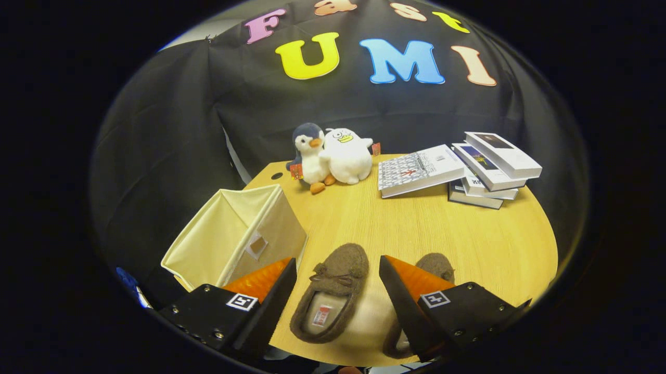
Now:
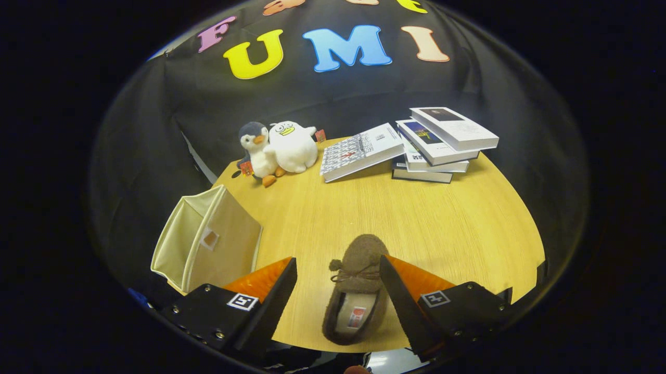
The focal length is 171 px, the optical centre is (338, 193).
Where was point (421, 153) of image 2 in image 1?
[479, 178]
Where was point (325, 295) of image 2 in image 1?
[378, 316]
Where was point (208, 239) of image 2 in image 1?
[255, 245]
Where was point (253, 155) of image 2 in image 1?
[305, 158]
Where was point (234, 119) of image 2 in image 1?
[282, 119]
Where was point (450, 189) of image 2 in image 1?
[499, 215]
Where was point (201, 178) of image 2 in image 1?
[234, 174]
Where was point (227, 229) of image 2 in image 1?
[276, 236]
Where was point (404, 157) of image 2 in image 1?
[462, 180]
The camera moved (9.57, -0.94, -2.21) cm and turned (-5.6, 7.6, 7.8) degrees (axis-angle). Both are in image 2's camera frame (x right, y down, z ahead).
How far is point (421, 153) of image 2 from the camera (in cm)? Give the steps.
Same point in image 1: (479, 178)
Lens distortion: too large to triangulate
Depth by eye: about 39.1 cm
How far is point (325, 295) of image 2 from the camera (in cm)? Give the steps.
Same point in image 1: (378, 316)
Lens distortion: too large to triangulate
Depth by eye: about 27.2 cm
